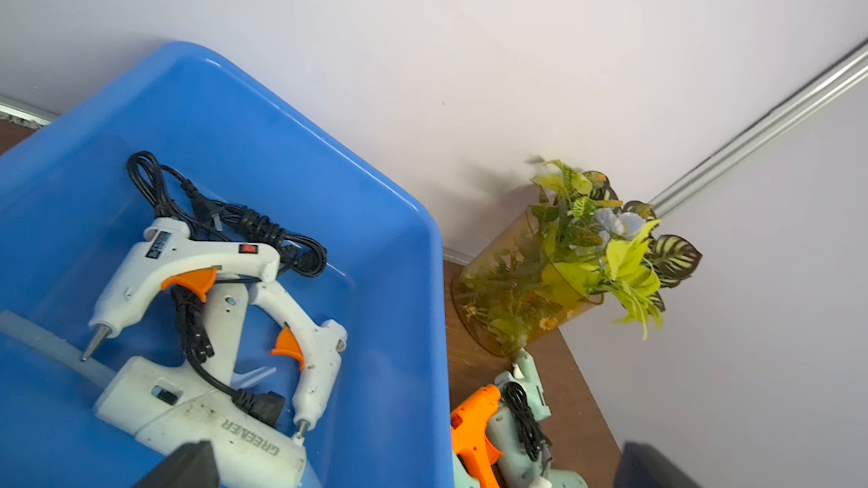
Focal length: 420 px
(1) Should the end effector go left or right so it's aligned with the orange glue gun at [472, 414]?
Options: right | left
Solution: right
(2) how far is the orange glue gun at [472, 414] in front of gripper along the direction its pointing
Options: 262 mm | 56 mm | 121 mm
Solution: 262 mm
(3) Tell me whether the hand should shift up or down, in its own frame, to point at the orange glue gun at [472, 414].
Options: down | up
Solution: down
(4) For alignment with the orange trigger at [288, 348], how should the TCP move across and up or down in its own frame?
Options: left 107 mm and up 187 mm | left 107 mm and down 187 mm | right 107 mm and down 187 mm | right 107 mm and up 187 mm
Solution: left 107 mm and down 187 mm
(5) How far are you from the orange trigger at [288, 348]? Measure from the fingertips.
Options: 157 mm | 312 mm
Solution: 312 mm
